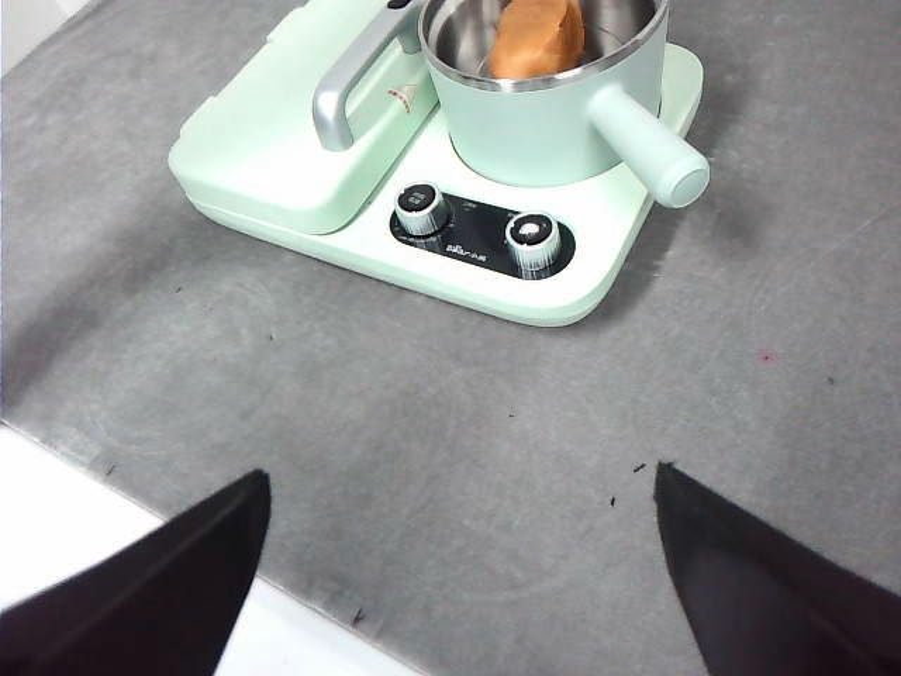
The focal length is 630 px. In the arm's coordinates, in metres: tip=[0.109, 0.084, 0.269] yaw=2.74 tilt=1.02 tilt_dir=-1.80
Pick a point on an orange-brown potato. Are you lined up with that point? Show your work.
Orange-brown potato: pixel (535, 40)
Spot straight below the gripper: below the picture
Offset right in the picture ≈ 0.017 m
Offset up in the picture ≈ 0.331 m
Picture right, in the arm's axes = (cos(yaw), sin(yaw)) = (cos(2.74), sin(2.74)) = (-0.920, 0.391)
Picture up, in the arm's axes = (-sin(yaw), cos(yaw)) = (-0.391, -0.920)
Move = offset right · picture right + offset up · picture up = 0.017 · (-0.920, 0.391) + 0.331 · (-0.391, -0.920) = (-0.145, -0.298) m
Goal = tip + move = (0.109, 0.084) + (-0.145, -0.298) = (-0.036, -0.214) m
Length of the move = √((-0.145)² + (-0.298)²) = 0.331 m
Lined up (within 0.02 m)? 0.331 ≥ 0.02, so no
